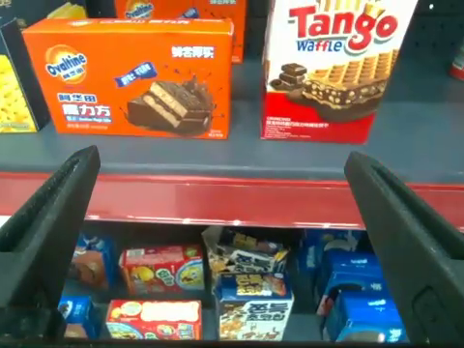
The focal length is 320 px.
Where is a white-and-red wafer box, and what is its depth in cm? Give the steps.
Location: (333, 38)
Edge pixels: (264, 69), (390, 71)
Size in the image = sqrt((390 - 264)^2 + (71 - 69)^2) = 126 px
True size: about 10.1 cm
Distance from the camera = focal length * true size / size in the image = 320 * 10.1 / 126 = 25.7 cm
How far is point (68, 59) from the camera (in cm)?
27.5
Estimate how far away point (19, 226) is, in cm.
8.4
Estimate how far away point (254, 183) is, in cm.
26.5
